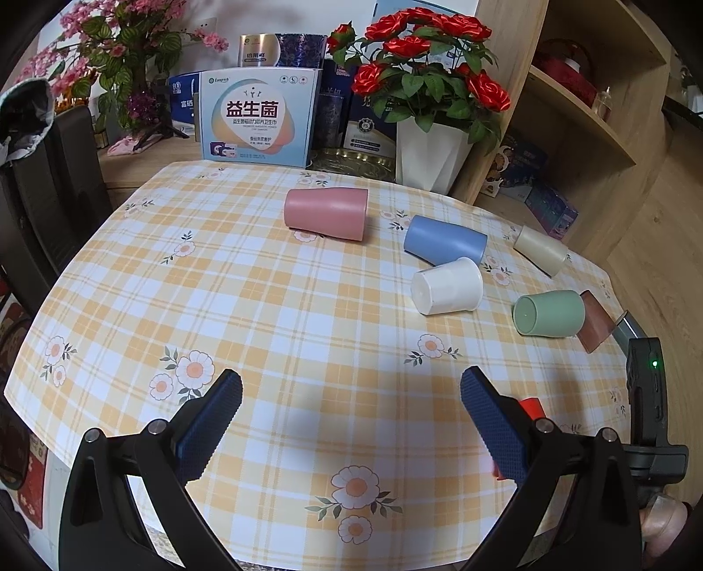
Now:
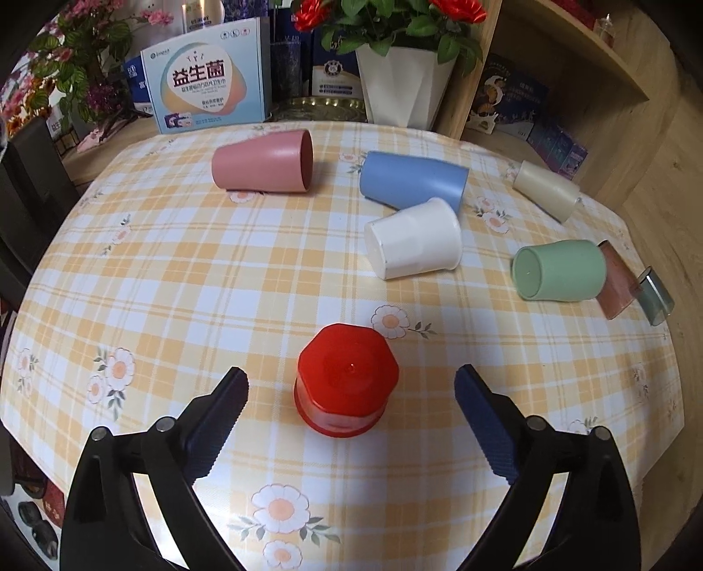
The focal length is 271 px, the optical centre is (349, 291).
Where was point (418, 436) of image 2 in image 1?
[454, 426]
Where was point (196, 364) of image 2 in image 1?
[280, 369]
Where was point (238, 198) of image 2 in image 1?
[301, 237]
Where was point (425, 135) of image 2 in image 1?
[445, 199]
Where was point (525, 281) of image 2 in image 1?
[523, 321]
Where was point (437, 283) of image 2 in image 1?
[461, 321]
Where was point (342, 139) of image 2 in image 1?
[379, 197]
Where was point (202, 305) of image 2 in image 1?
[283, 322]
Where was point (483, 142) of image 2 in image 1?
[489, 206]
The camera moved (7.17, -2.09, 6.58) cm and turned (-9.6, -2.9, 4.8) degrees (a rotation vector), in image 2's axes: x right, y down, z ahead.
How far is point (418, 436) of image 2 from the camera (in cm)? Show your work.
Match in image 1: (454, 426)
Lens distortion: too large to triangulate
Depth by eye ≈ 16.7 cm
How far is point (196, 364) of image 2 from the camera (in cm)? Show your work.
Match in image 1: (280, 369)
Lens distortion: too large to triangulate
Depth by eye ≈ 17.8 cm
